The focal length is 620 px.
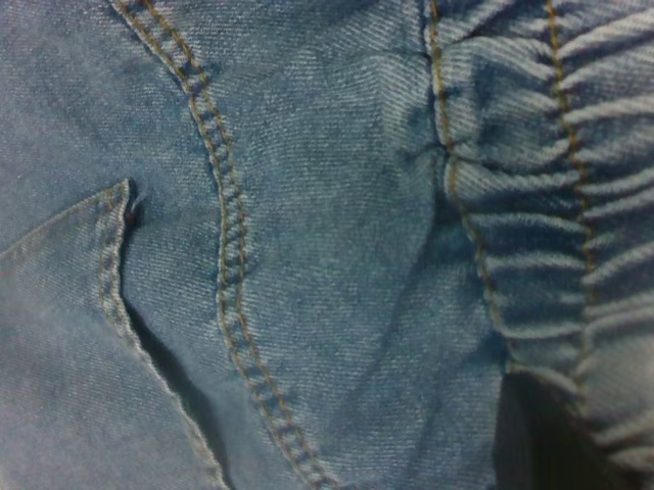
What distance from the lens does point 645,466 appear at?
0.09m

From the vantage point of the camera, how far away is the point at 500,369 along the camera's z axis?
0.12 metres

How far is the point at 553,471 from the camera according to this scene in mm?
90

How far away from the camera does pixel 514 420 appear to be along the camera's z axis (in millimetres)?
111

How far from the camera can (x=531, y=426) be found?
103 millimetres
